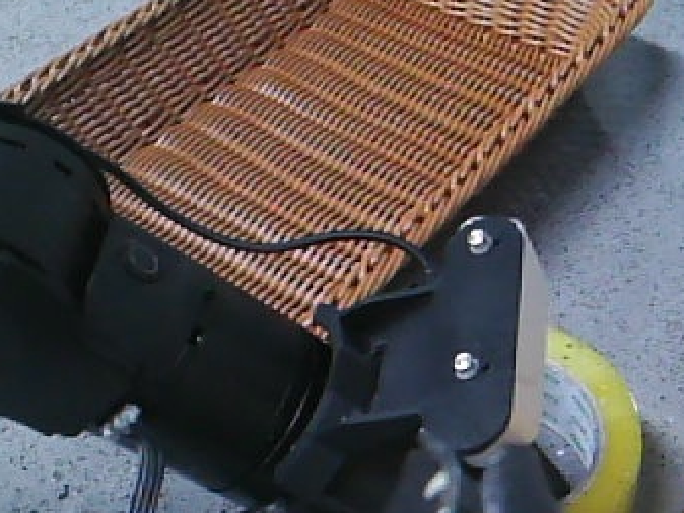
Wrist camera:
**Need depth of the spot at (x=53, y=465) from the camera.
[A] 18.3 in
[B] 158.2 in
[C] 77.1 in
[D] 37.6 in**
A

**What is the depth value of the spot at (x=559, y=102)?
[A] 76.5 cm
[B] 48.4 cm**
B

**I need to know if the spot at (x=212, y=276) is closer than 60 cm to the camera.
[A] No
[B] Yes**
B

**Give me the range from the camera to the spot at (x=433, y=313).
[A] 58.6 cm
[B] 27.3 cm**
B

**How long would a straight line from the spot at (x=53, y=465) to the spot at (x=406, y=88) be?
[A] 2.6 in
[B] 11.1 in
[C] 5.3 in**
B

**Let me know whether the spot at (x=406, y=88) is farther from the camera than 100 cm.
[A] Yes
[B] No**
B

